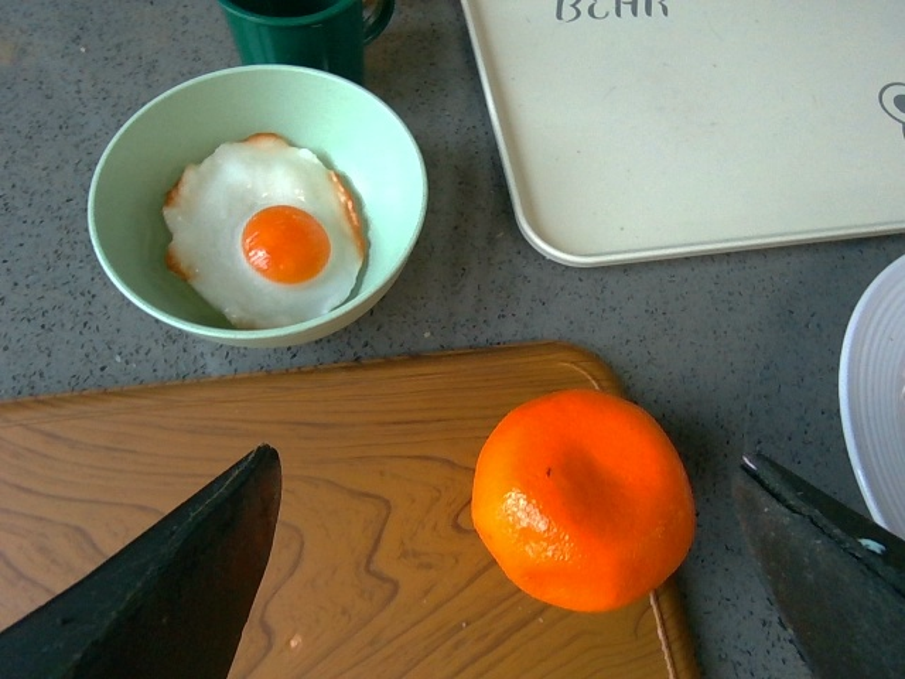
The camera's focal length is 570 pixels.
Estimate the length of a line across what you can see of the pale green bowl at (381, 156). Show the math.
Real size ≈ 12.9 cm
Opposite edges: (88, 206), (426, 206)
Size in the image = 426 − 88 = 338 px
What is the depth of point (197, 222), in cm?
24.3
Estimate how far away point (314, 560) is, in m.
0.213
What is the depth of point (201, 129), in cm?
25.2
